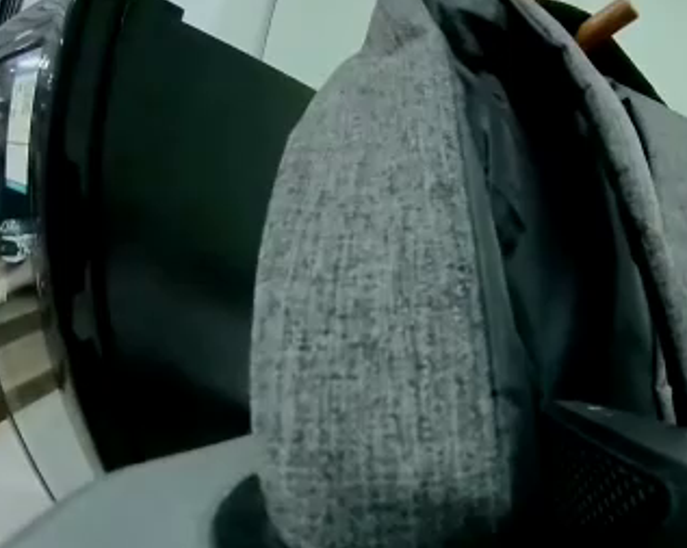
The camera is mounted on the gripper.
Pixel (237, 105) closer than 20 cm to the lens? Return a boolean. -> False
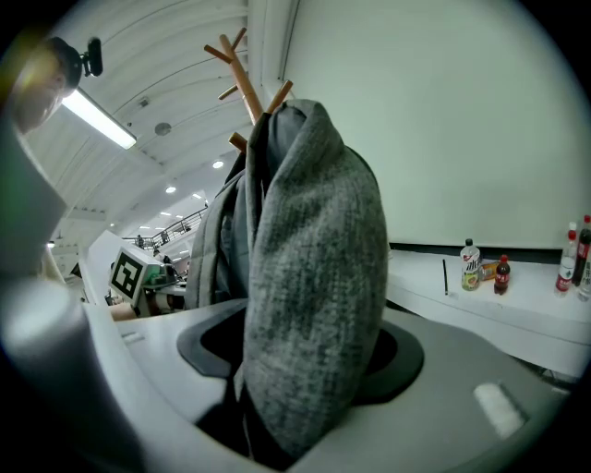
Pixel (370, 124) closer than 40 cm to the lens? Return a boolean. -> False
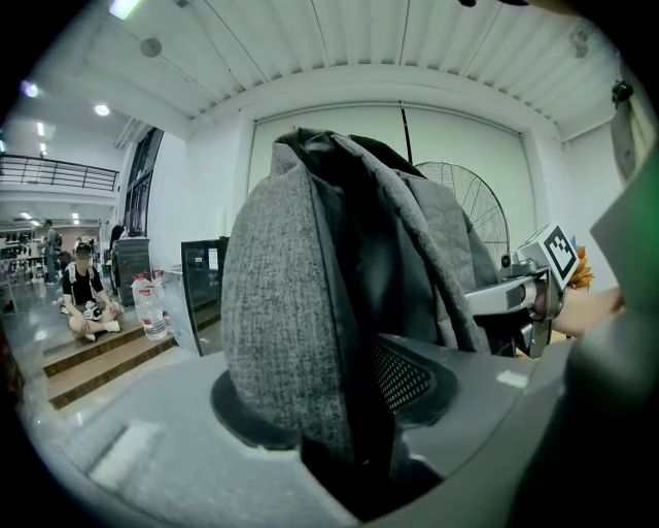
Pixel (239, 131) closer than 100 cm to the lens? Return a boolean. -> False
